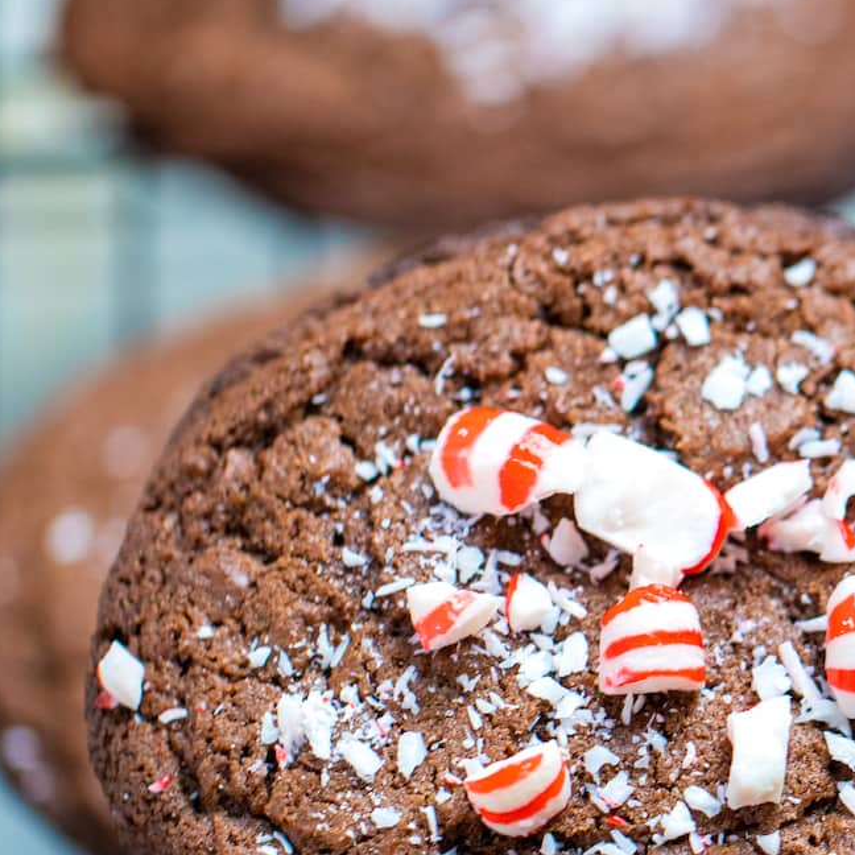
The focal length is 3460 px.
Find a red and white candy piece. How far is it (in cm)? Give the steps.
Location: (648, 506)
Edges: (579, 457), (714, 553)
Size in the image = √((714 - 579)² + (553 - 457)²) = 166 px
True size ≈ 1.2 cm
Distance = focal length × true size / size in the image = 3460 × 1.2 / 166 = 25.0 cm
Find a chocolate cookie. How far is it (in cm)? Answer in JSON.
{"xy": [672, 813], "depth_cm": 24.1}
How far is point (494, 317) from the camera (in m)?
0.251
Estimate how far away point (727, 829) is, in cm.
24.2
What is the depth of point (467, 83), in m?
0.362
